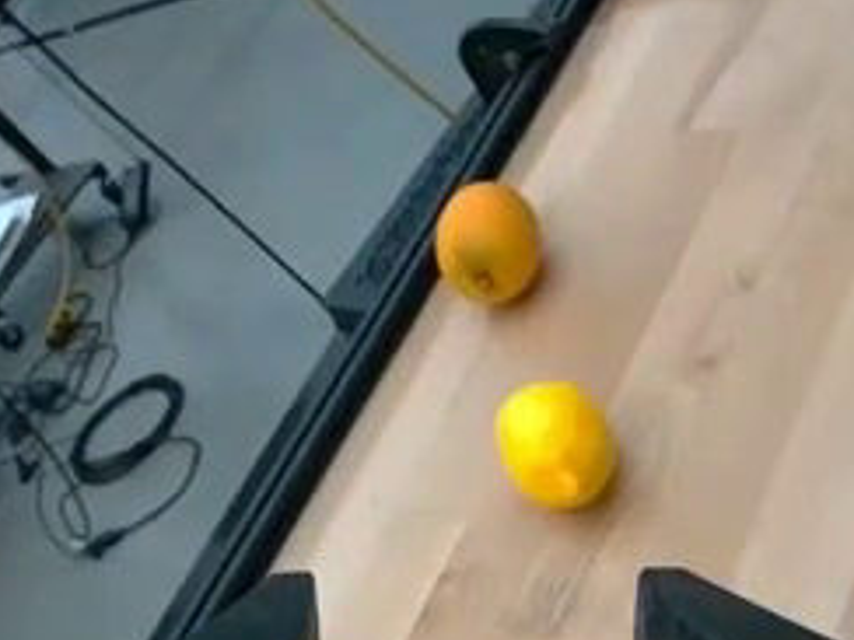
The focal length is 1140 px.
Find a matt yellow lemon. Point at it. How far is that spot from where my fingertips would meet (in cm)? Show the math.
Where the fingertips would meet: pixel (468, 633), depth ≈ 11.0 cm
Matt yellow lemon: pixel (551, 428), depth ≈ 50.1 cm
Forward = object depth − fingertip depth = 50.1 − 11.0 = 39.1 cm
Right of the fingertips ≈ 7.3 cm
Down from the fingertips ≈ -2.2 cm
Distance = √(forward² + right² + down²) = √(39.1² + 7.3² + (-2.2)²) = 39.8 cm
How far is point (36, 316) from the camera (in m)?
3.21
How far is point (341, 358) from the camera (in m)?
0.67
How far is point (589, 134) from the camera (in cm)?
69.6
